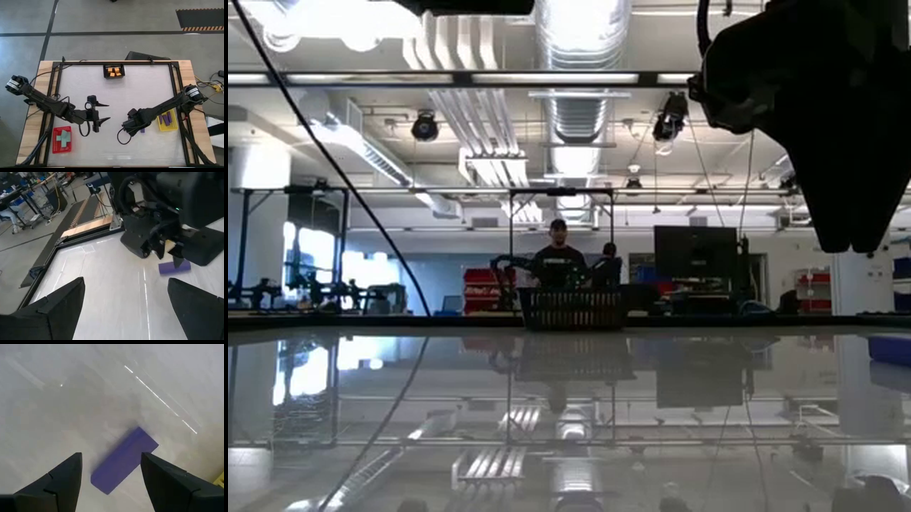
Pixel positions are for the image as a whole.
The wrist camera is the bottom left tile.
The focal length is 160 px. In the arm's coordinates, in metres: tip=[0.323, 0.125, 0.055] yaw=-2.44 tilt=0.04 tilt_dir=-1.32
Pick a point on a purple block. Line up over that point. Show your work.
Purple block: pixel (124, 460)
Where the gripper would land: (109, 431)
Error right in the image ≈ 0.013 m
Error up in the image ≈ -0.024 m
Image right, in the arm's axes = (cos(yaw), sin(yaw)) = (cos(-2.44), sin(-2.44)) = (-0.764, -0.645)
Image up, in the arm's axes = (-sin(yaw), cos(yaw)) = (0.645, -0.764)
Move = error right × image right + error up × image up = 0.013 × (-0.764, -0.645) + (-0.024) × (0.645, -0.764) = (-0.025, 0.010) m
Goal = tip + move = (0.323, 0.125) + (-0.025, 0.010) = (0.298, 0.135) m
Length of the move = √((-0.025)² + 0.010²) = 0.027 m
Already lined up (within 0.02 m)? 0.027 ≥ 0.02, so no
